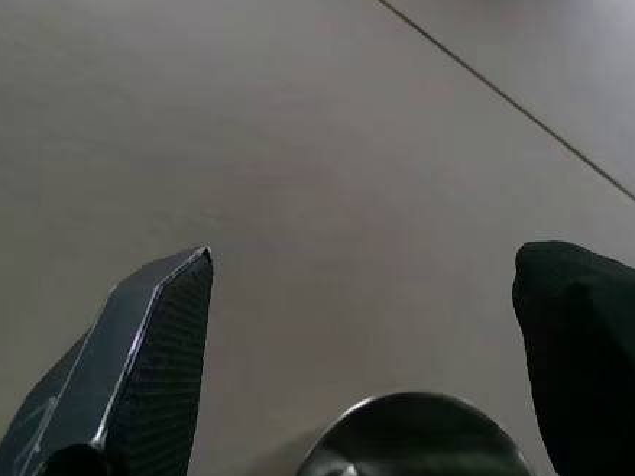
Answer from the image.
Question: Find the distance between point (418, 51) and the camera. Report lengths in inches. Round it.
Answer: ~11 inches.

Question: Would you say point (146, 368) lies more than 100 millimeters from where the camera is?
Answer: No.

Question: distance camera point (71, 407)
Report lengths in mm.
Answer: ~60 millimeters.

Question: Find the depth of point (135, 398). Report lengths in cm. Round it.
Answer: ~6 centimeters.

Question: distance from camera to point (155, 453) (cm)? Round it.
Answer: ~7 centimeters.

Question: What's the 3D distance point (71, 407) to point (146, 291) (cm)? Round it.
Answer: ~2 centimeters.

